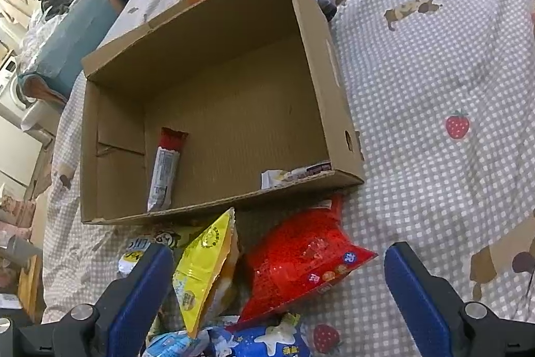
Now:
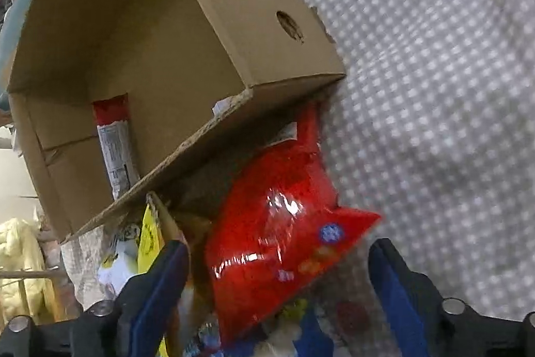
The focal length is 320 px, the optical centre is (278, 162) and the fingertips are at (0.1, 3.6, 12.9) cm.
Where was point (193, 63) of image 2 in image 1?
[256, 136]
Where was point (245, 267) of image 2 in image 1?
[284, 270]
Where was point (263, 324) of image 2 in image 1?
[277, 315]
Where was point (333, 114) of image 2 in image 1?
[351, 203]
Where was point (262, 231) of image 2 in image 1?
[303, 251]
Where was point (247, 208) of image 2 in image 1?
[293, 238]
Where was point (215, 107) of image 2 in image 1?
[265, 173]
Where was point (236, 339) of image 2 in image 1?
[257, 319]
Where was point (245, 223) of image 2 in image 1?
[291, 246]
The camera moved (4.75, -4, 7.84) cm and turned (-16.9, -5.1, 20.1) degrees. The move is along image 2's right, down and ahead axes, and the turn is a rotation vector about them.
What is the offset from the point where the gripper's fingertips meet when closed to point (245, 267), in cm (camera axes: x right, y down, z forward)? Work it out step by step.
Same point in image 1: (284, 270)
Lens distortion: small
Corrected for the turn = (284, 270) rotated by (16.9, 5.1, -20.1) degrees = (331, 161)
Disparity in y = 161 - 267 = -106 px
Pixels from centre = 161 - 162 = -1 px
Depth = (focal length · move down - pixels from centre · move ahead) / disparity = (320 · (-4) - (-1) · 7.84) / (-106) = (-1280 - (-7.84)) / (-106) = -1272.16 / (-106) = 12.0 cm
Right of the camera ≈ -1.3 cm
Down from the camera ≈ 4.1 cm
Offset = (right, down, depth) - fingertips = (-1.3, 4.1, 12.0) - (0.1, 3.6, 12.9) = (-1.4, 0.5, -0.9) cm
Would the fingertips close on that exact spot? yes
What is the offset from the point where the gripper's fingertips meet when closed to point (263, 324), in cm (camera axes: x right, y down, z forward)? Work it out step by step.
Same point in image 1: (277, 315)
Lens distortion: significant, but it mostly cancels in the depth
Corrected for the turn = (277, 315) rotated by (16.9, 5.1, -20.1) degrees = (337, 200)
Disparity in y = 200 - 324 = -124 px
Pixels from centre = 200 - 162 = 38 px
Depth = (focal length · move down - pixels from centre · move ahead) / disparity = (320 · (-4) - 38 · 7.84) / (-124) = (-1280 - 297.92) / (-124) = -1577.92 / (-124) = 12.7 cm
Right of the camera ≈ -0.7 cm
Down from the camera ≈ 7.1 cm
Offset = (right, down, depth) - fingertips = (-0.7, 7.1, 12.7) - (0.1, 3.6, 12.9) = (-0.8, 3.5, -0.2) cm
Would the fingertips close on that exact spot? no
